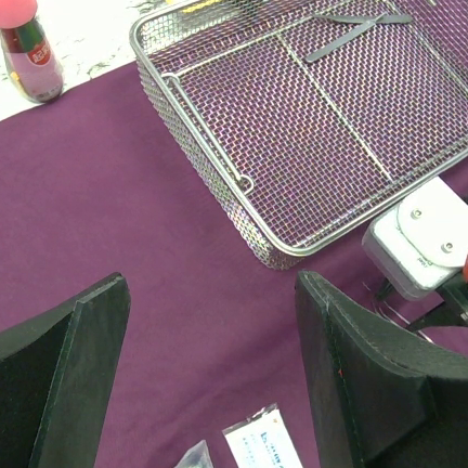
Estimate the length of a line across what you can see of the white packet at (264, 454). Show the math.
Physical span ≈ 4.4 cm
Opposite edges: (238, 466), (291, 443)
Apparent span = √((291 − 238)² + (466 − 443)²) = 58 px
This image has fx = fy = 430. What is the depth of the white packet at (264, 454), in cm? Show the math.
Distance = focal length × physical span ÷ apparent span = 430 × 4.4 ÷ 58 = 32.6 cm
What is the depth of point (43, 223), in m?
0.361
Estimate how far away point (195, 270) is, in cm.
36.6
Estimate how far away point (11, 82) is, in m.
0.400
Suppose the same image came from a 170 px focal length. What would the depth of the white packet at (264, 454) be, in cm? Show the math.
Distance = focal length × physical span ÷ apparent span = 170 × 4.4 ÷ 58 = 12.9 cm
